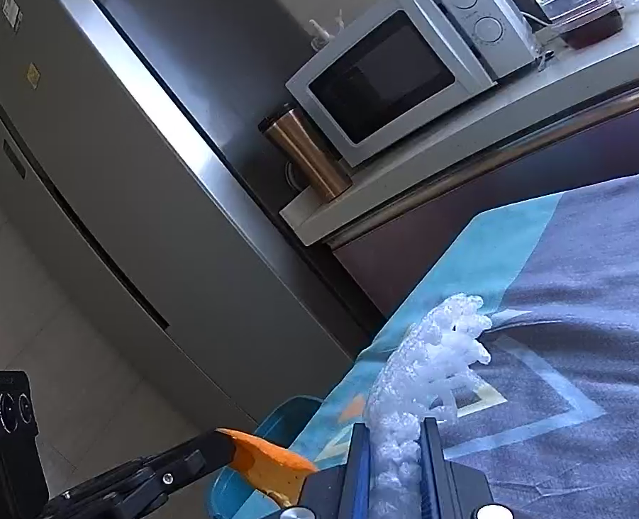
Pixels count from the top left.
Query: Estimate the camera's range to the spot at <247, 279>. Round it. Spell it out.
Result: Thirty-three inches
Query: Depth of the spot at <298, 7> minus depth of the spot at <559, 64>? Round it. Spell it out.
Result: Twenty-two inches
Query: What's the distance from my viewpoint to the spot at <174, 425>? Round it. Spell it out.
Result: Fifty-eight inches
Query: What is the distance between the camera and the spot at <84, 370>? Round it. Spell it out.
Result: Fifty-two inches
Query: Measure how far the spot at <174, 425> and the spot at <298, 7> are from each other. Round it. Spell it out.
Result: Fifty-seven inches
